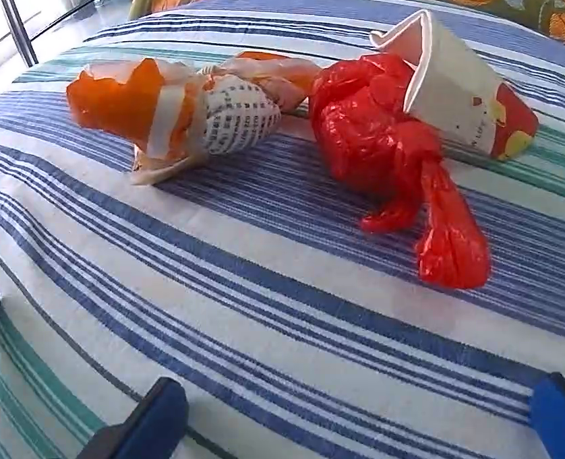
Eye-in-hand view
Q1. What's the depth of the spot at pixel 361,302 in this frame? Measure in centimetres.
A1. 12.6

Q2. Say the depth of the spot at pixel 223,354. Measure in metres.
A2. 0.122

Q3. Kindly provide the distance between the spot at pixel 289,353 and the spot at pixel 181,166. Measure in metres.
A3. 0.096

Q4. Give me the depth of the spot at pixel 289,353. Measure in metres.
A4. 0.119

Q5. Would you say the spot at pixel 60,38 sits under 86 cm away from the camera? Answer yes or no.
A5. No

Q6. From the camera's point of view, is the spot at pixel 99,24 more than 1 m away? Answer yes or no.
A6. Yes

